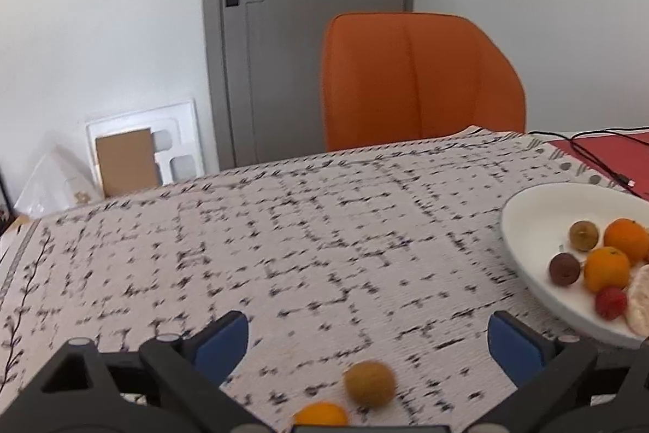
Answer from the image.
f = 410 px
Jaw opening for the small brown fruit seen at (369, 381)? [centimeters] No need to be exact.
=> Around 3 cm across.
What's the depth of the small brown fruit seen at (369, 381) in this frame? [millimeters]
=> The camera is 196 mm from the small brown fruit seen at (369, 381).
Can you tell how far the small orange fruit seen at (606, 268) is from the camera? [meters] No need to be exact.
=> Somewhere near 0.25 m.
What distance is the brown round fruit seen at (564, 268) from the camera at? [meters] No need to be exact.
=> Depth: 0.27 m.
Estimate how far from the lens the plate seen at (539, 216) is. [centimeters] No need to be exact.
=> Estimated at 33 cm.
